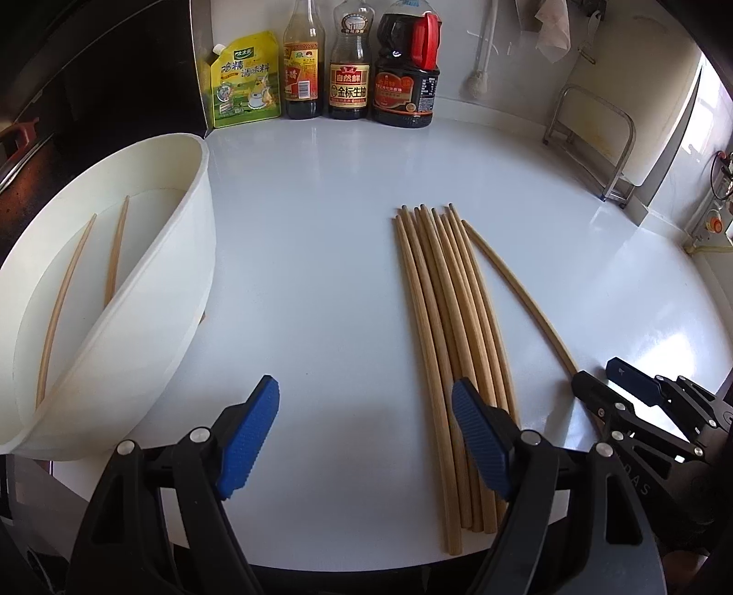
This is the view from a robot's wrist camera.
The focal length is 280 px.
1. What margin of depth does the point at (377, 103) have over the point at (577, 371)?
about 0.199 metres
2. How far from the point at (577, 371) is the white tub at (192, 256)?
about 0.248 metres
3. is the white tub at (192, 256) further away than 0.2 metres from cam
nope
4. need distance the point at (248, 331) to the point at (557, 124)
about 0.669 metres
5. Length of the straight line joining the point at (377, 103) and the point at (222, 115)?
about 0.268 metres
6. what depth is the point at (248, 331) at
about 0.160 metres
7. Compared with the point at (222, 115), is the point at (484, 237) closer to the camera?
yep
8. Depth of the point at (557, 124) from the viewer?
about 0.395 metres
